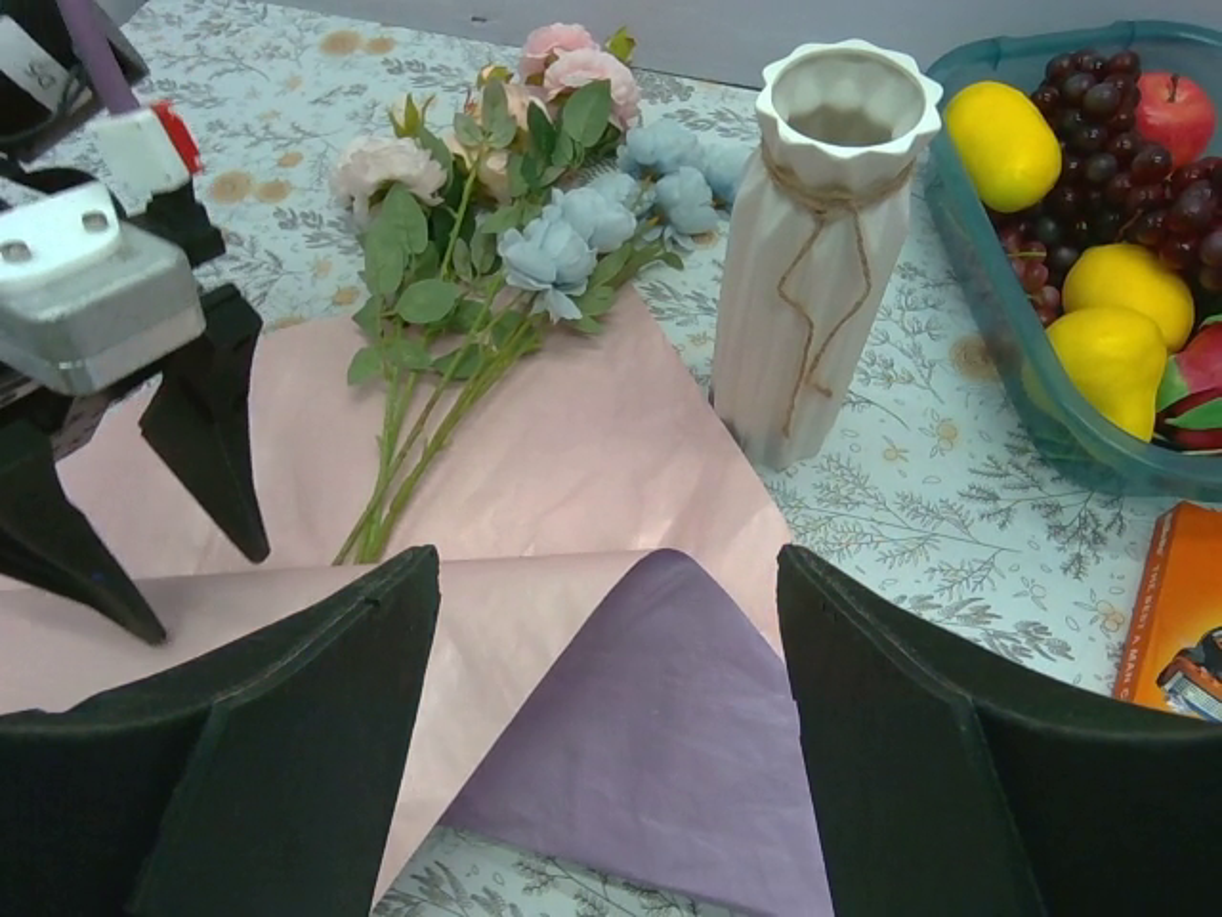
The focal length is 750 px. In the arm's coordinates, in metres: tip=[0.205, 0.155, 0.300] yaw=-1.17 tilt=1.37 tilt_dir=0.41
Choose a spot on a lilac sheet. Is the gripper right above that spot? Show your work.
Lilac sheet: at (646, 765)
Where the gripper would land: (640, 746)
Error right in the image ≈ 0.003 m
Error up in the image ≈ -0.009 m
Image right, in the arm's axes = (cos(yaw), sin(yaw)) = (cos(-1.17), sin(-1.17)) = (0.390, -0.921)
Image up, in the arm's axes = (-sin(yaw), cos(yaw)) = (0.921, 0.390)
Move = error right × image right + error up × image up = 0.003 × (0.390, -0.921) + (-0.009) × (0.921, 0.390) = (-0.007, -0.006) m
Goal = tip + move = (0.205, 0.155) + (-0.007, -0.006) = (0.198, 0.149) m
Length of the move = √((-0.007)² + (-0.006)²) = 0.009 m
Lined up (within 0.02 m)? 0.009 < 0.02, so yes
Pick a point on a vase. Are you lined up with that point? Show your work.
Vase: at (846, 109)
Where the gripper would land: (640, 746)
Error right in the image ≈ 0.096 m
Error up in the image ≈ 0.230 m
Image right, in the arm's axes = (cos(yaw), sin(yaw)) = (cos(-1.17), sin(-1.17)) = (0.390, -0.921)
Image up, in the arm's axes = (-sin(yaw), cos(yaw)) = (0.921, 0.390)
Move = error right × image right + error up × image up = 0.096 × (0.390, -0.921) + 0.230 × (0.921, 0.390) = (0.249, 0.001) m
Goal = tip + move = (0.205, 0.155) + (0.249, 0.001) = (0.454, 0.156) m
Length of the move = √(0.249² + 0.001²) = 0.249 m
Lined up (within 0.02 m)? 0.249 ≥ 0.02, so no
